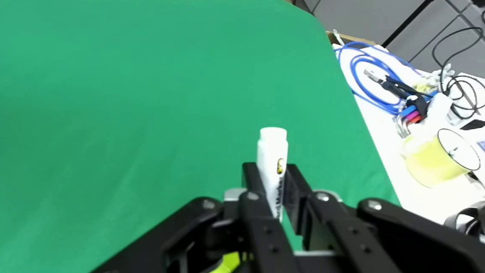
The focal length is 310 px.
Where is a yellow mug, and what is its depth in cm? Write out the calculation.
Location: (442, 157)
Edge pixels: (433, 136), (449, 179)
Size in pixels = √((449 - 433)² + (179 - 136)²) = 46 px
True size ≈ 8.9 cm
Depth = focal length · true size / size in pixels = 310 · 8.9 / 46 = 60.0 cm
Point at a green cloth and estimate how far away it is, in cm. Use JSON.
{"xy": [115, 91], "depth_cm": 45.7}
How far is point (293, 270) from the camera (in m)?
0.079
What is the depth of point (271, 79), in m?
0.608
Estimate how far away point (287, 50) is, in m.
0.690
